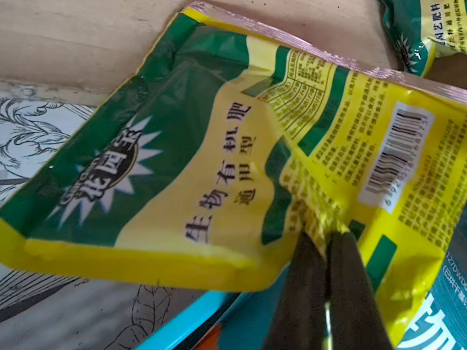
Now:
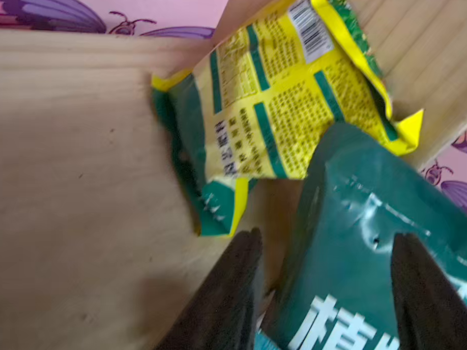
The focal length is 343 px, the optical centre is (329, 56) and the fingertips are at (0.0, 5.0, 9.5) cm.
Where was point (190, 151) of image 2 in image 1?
[403, 20]
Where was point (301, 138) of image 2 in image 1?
out of view
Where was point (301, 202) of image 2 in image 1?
out of view
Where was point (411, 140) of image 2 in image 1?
out of view
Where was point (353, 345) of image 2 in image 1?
out of view
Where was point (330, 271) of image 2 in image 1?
out of view
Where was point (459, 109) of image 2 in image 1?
out of view
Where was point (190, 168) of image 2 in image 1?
[398, 32]
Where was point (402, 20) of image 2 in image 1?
out of view
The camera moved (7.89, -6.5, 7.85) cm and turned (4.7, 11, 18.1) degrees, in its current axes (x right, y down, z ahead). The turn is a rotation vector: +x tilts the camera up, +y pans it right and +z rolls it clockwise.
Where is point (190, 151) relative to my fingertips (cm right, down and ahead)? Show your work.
Match in image 1: (403, 20)
Lens distortion: small
Corrected for the turn = (403, 20) rotated by (-4.7, -11, -18.1) degrees = (327, 38)
Disparity in x = 327 - 190 = 137 px
Pixels from centre = 327 - 329 = -2 px
Depth = (focal length × move right - pixels from centre × move ahead) / disparity = (343 × 7.89 - (-2) × 7.85) / 137 = (2706.27 - (-15.7)) / 137 = 2721.97 / 137 = 19.9 cm
Right of the camera ≈ -8.0 cm
Down from the camera ≈ 5.2 cm
From the fingertips = (right, down, depth) - fingertips = (-8.0, 5.2, 19.9) - (0.0, 5.0, 9.5) = (-8.0, 0.2, 10.4) cm
Between the fingers? no
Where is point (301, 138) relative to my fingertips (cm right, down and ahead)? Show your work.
Match in image 1: out of view, so can't triangulate
Depth ≈ 18.2 cm
Right of the camera ≈ -1.4 cm
Down from the camera ≈ 4.1 cm
From the fingertips = (right, down, depth) - fingertips = (-1.4, 4.1, 18.2) - (0.0, 5.0, 9.5) = (-1.4, -0.9, 8.7) cm
Between the fingers? no
